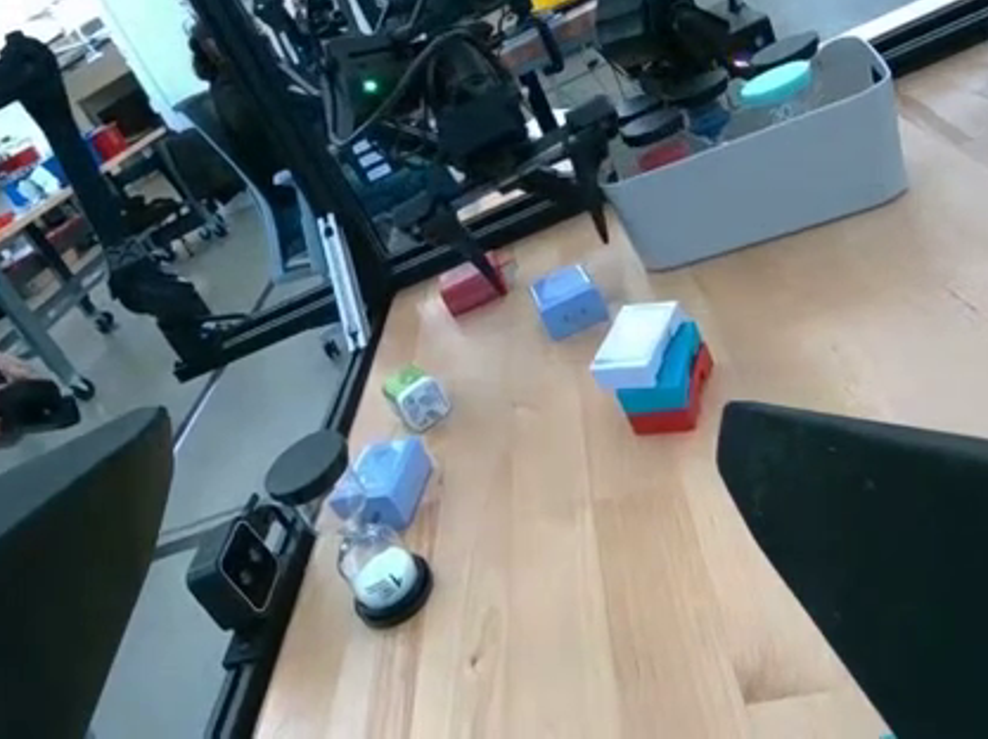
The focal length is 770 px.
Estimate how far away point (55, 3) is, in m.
4.42
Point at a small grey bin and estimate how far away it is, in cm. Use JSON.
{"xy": [799, 171], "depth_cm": 50.4}
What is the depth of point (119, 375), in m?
3.72
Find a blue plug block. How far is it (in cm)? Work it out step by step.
Pixel: (657, 399)
Edges: (637, 413), (698, 350)
Apparent span = √((698 - 637)² + (413 - 350)²) = 88 px
Real span ≈ 4.8 cm
Depth = focal length · real span / apparent span = 770 · 4.8 / 88 = 42.0 cm
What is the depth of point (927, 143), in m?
0.55
